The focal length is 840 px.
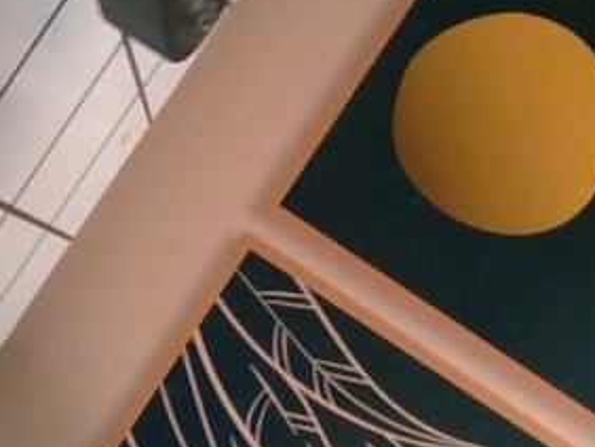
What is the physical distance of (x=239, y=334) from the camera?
659 millimetres

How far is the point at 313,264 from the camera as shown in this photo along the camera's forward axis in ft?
2.202

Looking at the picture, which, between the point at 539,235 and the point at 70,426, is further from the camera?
the point at 539,235

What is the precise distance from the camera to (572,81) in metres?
0.709

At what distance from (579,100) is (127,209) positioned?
14.59 inches

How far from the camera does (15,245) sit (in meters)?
0.445

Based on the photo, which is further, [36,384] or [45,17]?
[36,384]

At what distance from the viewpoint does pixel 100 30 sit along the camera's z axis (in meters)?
0.365

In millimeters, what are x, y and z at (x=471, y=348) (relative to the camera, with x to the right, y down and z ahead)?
(137, 101, 679)

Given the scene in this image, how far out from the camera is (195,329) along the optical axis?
0.652 metres

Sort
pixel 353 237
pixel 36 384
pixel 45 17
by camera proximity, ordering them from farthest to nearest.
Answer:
pixel 353 237 > pixel 36 384 > pixel 45 17

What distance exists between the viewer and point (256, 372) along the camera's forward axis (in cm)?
65.7

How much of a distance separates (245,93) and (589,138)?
277mm

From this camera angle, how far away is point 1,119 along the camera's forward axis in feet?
1.030

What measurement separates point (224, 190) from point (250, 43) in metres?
0.117

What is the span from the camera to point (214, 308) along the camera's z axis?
25.92 inches

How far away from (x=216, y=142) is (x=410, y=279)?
18.9 cm

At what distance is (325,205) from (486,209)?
5.04 inches

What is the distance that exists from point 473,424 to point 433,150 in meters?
0.221

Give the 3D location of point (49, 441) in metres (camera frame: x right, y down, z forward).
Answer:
(-0.195, 0.171, 0.628)

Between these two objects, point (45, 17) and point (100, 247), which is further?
point (100, 247)

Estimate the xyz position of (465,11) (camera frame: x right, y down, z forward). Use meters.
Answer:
(0.131, -0.167, 0.705)

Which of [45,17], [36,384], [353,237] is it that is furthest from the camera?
[353,237]
